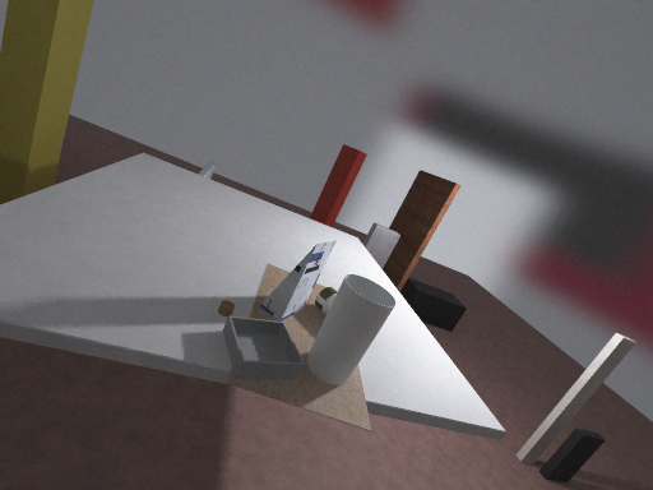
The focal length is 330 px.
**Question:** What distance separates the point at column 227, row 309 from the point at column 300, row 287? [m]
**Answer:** Approximately 0.165 meters.

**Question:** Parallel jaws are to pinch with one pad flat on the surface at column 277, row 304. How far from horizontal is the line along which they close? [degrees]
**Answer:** Approximately 0 degrees.

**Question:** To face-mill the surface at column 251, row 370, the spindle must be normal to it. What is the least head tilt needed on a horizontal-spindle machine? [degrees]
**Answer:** Approximately 0 degrees.

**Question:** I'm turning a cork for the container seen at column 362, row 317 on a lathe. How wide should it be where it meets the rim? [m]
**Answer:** Approximately 0.106 meters.

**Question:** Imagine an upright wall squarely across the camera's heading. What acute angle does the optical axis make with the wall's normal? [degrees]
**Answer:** Approximately 16 degrees.

